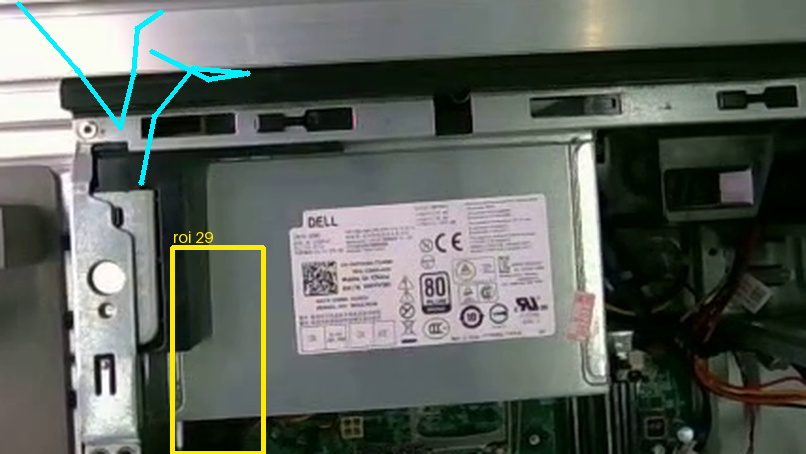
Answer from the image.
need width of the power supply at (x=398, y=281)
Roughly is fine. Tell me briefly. The estimated width of the power supply at (x=398, y=281) is 8 cm.
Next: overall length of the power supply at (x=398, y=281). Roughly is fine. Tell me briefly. Measured along its longest side, the power supply at (x=398, y=281) is about 12 cm.
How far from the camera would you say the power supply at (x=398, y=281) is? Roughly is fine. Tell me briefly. The distance between the lens and the power supply at (x=398, y=281) is 22 cm.
